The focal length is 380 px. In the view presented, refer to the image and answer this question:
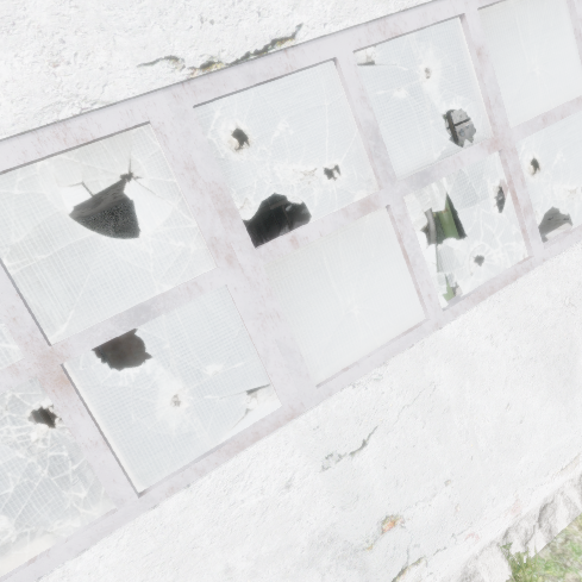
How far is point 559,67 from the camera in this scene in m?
19.7

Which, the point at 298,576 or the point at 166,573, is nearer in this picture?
the point at 166,573

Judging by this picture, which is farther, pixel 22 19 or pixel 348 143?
pixel 348 143

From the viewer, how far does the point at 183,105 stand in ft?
8.06

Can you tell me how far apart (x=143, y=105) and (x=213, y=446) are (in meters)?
2.41

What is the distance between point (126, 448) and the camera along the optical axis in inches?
288

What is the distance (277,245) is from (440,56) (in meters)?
18.7

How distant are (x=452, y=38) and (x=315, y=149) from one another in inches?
361

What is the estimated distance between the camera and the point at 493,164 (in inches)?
550

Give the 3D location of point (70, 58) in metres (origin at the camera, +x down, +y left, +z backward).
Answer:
(-1.38, 1.31, -2.17)

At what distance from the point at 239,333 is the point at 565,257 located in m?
11.9

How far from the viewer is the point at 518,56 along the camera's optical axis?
1661 centimetres

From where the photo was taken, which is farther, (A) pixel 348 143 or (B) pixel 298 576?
(A) pixel 348 143

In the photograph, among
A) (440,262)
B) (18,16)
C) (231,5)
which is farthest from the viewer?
(440,262)

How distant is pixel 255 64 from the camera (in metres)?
2.60

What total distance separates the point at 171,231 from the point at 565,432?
61.1ft

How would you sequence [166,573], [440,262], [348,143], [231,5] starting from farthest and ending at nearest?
[348,143] > [440,262] > [166,573] > [231,5]

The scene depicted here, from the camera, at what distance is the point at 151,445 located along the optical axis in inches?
295

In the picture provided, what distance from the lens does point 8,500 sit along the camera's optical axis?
9341 mm

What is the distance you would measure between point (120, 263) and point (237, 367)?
1081cm

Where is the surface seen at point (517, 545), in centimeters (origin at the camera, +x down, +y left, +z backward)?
(251, -222, -395)

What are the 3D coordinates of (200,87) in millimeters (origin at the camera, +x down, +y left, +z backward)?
(-1366, 610, -2485)

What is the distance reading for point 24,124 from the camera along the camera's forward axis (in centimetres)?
211
